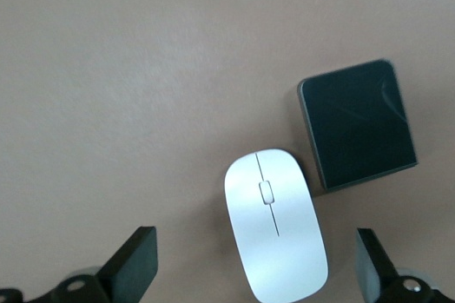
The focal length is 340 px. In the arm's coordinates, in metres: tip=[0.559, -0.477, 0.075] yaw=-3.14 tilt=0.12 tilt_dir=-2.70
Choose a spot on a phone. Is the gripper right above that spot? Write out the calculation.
Phone: at (359, 123)
Going straight down, the gripper lands at: (252, 200)
Gap right in the picture ≈ 0.077 m
Gap up in the picture ≈ 0.047 m
Picture right, in the arm's axes = (cos(yaw), sin(yaw)) = (cos(-3.14), sin(-3.14)) = (-1.000, -0.002)
Picture up, in the arm's axes = (-sin(yaw), cos(yaw)) = (0.002, -1.000)
Move = gap right * picture right + gap up * picture up = 0.077 * (-1.000, -0.002) + 0.047 * (0.002, -1.000) = (-0.077, -0.047) m
Target = tip + move = (0.559, -0.477) + (-0.077, -0.047) = (0.482, -0.524) m
Length of the move = sqrt((-0.077)^2 + (-0.047)^2) = 0.090 m
Lined up (within 0.02 m)? 0.090 >= 0.02, so no
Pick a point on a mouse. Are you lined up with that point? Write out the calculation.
Mouse: at (275, 225)
Going straight down, the gripper lands at: (252, 200)
Gap right in the picture ≈ 0.015 m
Gap up in the picture ≈ -0.018 m
Picture right, in the arm's axes = (cos(yaw), sin(yaw)) = (cos(-3.14), sin(-3.14)) = (-1.000, -0.002)
Picture up, in the arm's axes = (-sin(yaw), cos(yaw)) = (0.002, -1.000)
Move = gap right * picture right + gap up * picture up = 0.015 * (-1.000, -0.002) + (-0.018) * (0.002, -1.000) = (-0.015, 0.018) m
Target = tip + move = (0.559, -0.477) + (-0.015, 0.018) = (0.544, -0.459) m
Length of the move = sqrt((-0.015)^2 + 0.018^2) = 0.023 m
Lined up (within 0.02 m)? 0.023 >= 0.02, so no
